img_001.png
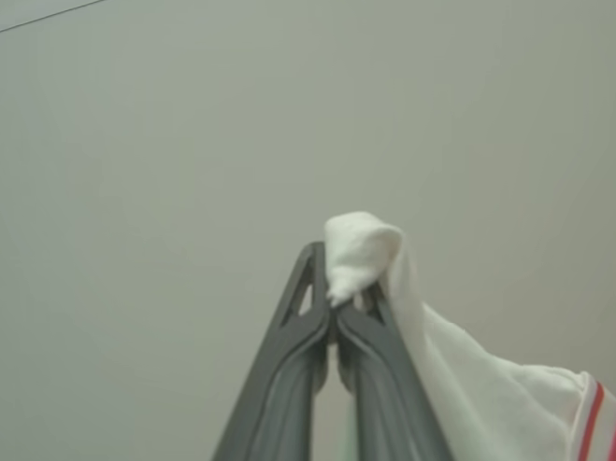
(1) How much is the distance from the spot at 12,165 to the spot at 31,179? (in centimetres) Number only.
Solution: 2.4
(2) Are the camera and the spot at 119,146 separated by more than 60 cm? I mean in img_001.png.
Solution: no
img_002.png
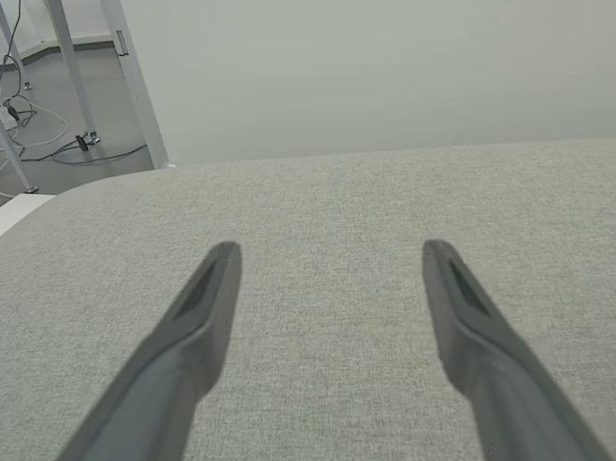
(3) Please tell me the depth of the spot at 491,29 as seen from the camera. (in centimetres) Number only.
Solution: 58.8
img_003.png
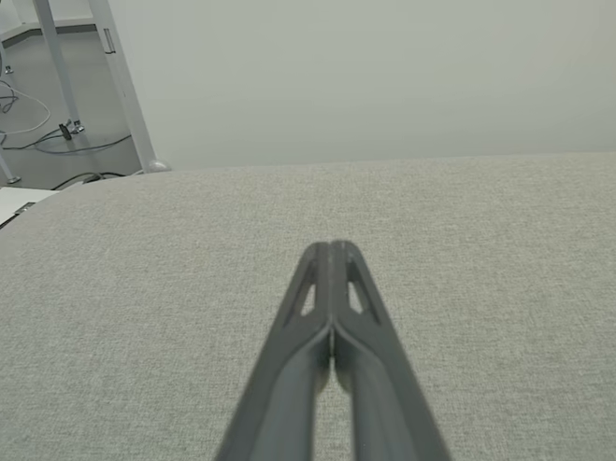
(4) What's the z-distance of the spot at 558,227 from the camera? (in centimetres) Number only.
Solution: 33.9
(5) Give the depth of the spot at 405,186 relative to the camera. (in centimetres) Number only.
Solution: 41.2
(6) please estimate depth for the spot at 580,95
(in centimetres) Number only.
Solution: 62.9
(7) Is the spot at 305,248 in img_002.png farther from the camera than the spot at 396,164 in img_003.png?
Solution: no
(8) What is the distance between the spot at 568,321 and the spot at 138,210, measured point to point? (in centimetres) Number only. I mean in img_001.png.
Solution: 44.1
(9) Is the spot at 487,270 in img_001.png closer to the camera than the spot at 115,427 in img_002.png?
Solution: no
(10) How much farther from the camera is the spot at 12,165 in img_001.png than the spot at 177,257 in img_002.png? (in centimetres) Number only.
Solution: 6.6
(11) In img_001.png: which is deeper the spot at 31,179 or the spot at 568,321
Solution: spot at 568,321
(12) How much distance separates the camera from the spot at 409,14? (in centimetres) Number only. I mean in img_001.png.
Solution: 41.8
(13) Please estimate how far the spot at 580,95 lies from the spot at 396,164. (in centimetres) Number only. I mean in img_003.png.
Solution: 35.7
